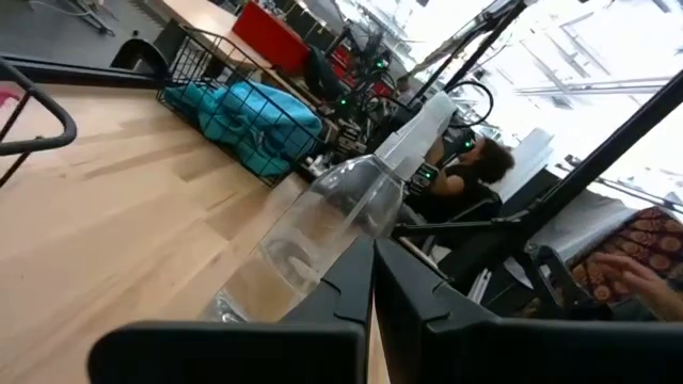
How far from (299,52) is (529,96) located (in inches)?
150.18

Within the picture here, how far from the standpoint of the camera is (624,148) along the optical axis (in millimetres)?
678

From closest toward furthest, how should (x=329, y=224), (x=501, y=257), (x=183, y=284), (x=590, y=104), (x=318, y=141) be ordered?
(x=329, y=224) < (x=183, y=284) < (x=318, y=141) < (x=501, y=257) < (x=590, y=104)

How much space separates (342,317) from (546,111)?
5.33 meters

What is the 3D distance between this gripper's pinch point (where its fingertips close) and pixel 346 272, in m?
0.03

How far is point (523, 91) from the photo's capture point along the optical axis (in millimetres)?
4636

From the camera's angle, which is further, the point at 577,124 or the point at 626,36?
the point at 577,124

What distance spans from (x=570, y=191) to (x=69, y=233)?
831 mm

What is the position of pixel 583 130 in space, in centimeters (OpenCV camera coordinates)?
(295.0, -79.1, 421.9)

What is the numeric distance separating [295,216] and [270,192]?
338 mm

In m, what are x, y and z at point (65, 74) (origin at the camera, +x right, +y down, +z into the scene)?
(-0.338, -0.147, 0.415)

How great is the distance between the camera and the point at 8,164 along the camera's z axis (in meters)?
0.28

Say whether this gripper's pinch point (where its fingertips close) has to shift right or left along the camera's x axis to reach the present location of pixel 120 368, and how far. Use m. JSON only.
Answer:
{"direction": "left", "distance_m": 0.033}

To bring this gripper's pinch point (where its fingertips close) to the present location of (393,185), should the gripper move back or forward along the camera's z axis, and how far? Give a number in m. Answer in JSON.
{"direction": "forward", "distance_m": 0.155}

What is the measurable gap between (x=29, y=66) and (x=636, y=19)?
4.13 meters

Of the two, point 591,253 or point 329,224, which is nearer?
point 329,224

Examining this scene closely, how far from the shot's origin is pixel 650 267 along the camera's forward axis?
2.22 meters

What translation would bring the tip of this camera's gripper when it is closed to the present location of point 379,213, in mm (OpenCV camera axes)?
(17, -5, 155)

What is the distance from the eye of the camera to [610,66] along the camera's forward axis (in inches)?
143.68

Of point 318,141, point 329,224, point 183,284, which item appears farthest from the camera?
point 318,141

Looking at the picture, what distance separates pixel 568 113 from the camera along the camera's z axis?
4.38 metres

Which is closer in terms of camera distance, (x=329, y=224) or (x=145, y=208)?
(x=329, y=224)

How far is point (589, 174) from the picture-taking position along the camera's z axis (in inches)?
27.78

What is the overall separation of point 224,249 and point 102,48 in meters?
3.26

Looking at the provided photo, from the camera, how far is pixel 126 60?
59.3cm

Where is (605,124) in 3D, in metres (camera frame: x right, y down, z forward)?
(3.102, -0.837, 4.052)

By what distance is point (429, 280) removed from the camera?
75 millimetres
